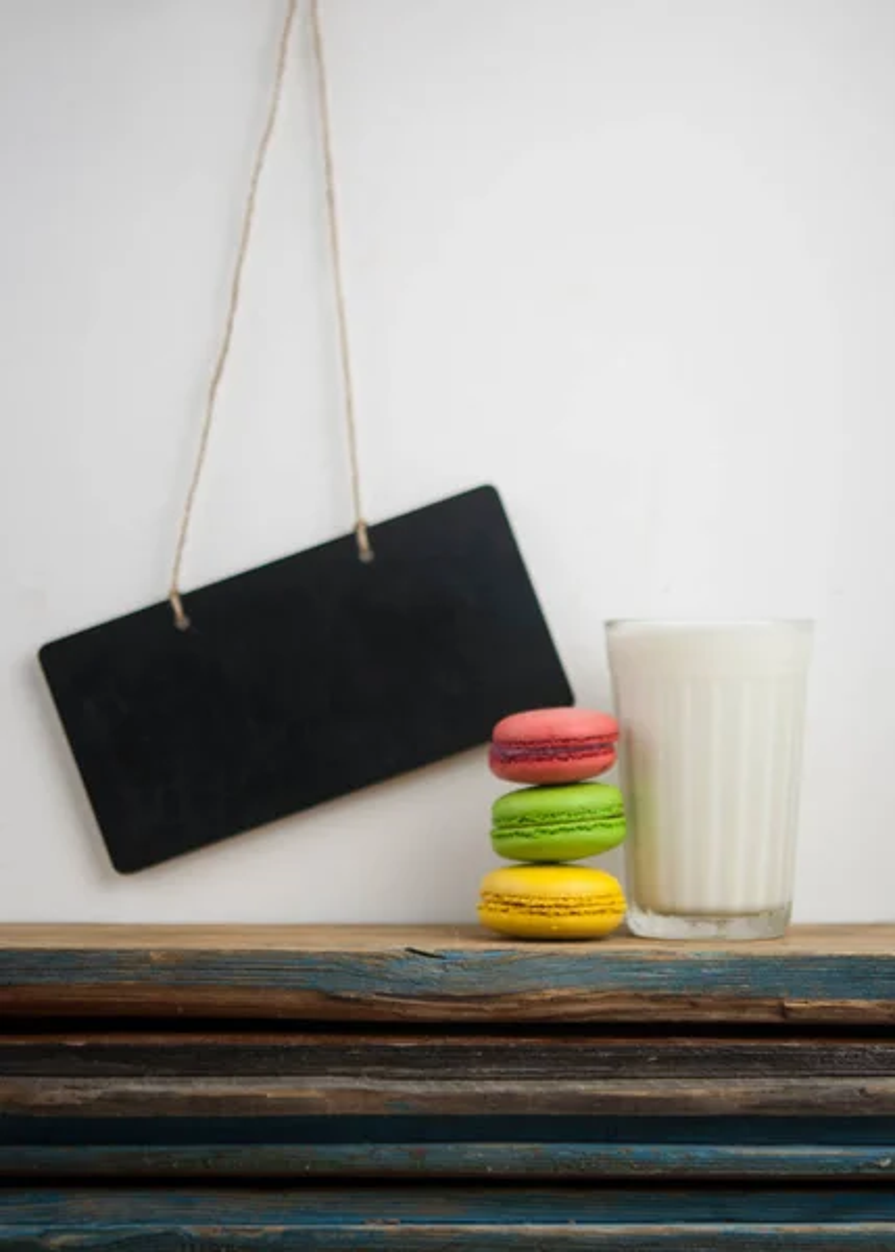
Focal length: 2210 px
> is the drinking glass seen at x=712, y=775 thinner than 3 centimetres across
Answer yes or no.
no
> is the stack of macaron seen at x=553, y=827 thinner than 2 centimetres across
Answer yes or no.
no
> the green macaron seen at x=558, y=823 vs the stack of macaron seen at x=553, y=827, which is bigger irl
the stack of macaron
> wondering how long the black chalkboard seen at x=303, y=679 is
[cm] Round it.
roughly 18 centimetres
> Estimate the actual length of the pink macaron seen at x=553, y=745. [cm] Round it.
roughly 4 centimetres
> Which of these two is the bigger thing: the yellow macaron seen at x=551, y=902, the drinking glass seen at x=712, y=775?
the drinking glass
